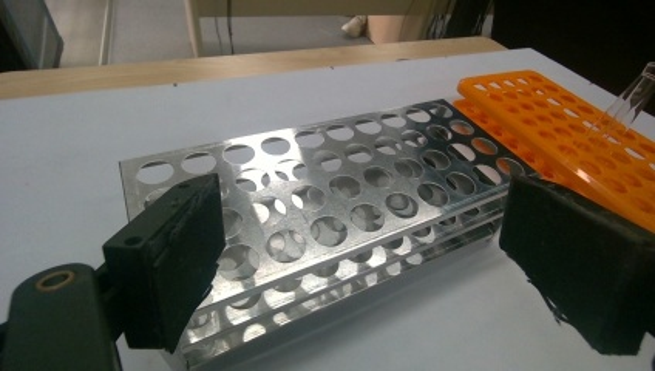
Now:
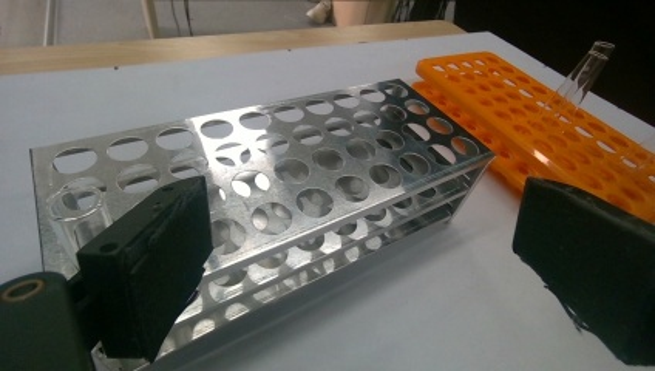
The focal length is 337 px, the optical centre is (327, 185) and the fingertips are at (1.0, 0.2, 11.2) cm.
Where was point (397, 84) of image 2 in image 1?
[441, 104]
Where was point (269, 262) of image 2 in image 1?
[327, 270]
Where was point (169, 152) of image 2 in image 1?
[234, 166]
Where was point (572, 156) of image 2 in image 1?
[621, 179]
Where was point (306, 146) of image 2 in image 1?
[357, 163]
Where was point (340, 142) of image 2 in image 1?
[389, 161]
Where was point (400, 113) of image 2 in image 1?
[443, 132]
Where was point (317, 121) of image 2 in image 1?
[367, 140]
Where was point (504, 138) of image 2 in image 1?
[548, 158]
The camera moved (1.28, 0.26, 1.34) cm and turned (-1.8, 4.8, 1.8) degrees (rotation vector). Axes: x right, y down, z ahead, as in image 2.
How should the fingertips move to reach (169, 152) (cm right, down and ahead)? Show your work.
In image 1: (234, 166)
Lens distortion: small
Without the rotation = (234, 166) rotated by (1.8, -4.8, -1.8) degrees = (202, 158)
Disparity in x = 202 - 169 = 33 px
Pixels from centre = 202 - 327 = -125 px
Depth = (focal length · move right - pixels from centre · move ahead) / disparity = (337 · 1.28 - (-125) · 1.34) / 33 = (431.36 - (-167.5)) / 33 = 598.86 / 33 = 18.1 cm
Right of the camera = (x - centre x) · depth / focal length = (169 - 327) · 18.1 / 337 = -8.5 cm
Down from the camera = (y - centre y) · depth / focal length = (152 - 185) · 18.1 / 337 = -1.8 cm
From the fingertips = (right, down, depth) - fingertips = (-8.5, -1.8, 18.1) - (1.0, 0.2, 11.2) = (-9.5, -2.0, 6.9) cm
Between the fingers? no
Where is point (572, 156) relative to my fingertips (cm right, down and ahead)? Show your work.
In image 1: (621, 179)
Lens distortion: small
Without the rotation = (621, 179) rotated by (1.8, -4.8, -1.8) degrees = (574, 161)
Disparity in y = 161 - 156 = 5 px, too small to triangulate
Depth by eye ≈ 28.2 cm
Right of the camera ≈ 20.8 cm
Down from the camera ≈ -2.4 cm
From the fingertips = (right, down, depth) - fingertips = (20.8, -2.4, 28.2) - (1.0, 0.2, 11.2) = (19.8, -2.6, 17.0) cm
Between the fingers? no
